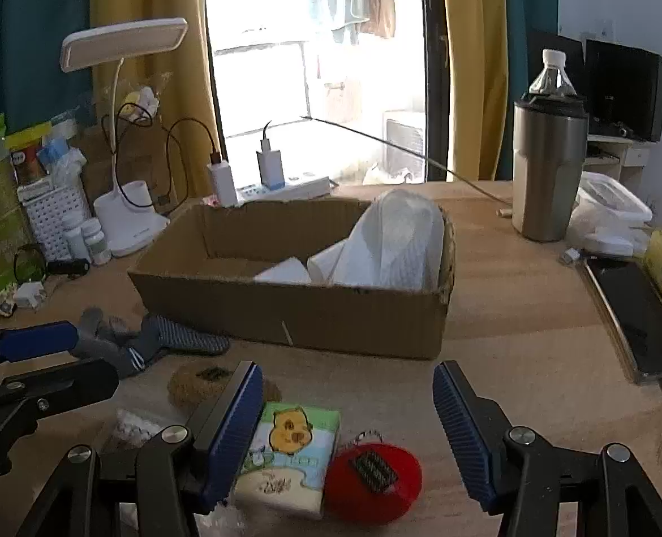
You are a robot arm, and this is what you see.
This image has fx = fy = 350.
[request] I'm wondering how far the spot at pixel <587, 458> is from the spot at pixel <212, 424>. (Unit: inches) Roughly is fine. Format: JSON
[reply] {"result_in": 4}
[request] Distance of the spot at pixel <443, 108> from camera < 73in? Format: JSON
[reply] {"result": true}
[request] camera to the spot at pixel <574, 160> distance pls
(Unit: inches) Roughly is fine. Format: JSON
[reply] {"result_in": 11}
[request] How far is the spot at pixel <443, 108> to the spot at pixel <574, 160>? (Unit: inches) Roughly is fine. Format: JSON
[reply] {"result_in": 40}
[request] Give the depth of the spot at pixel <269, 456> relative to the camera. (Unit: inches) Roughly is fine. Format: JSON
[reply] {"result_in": 6}
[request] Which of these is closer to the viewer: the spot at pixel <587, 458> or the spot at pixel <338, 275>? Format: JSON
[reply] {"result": "spot at pixel <587, 458>"}
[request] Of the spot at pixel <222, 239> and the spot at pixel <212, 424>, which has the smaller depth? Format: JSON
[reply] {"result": "spot at pixel <212, 424>"}
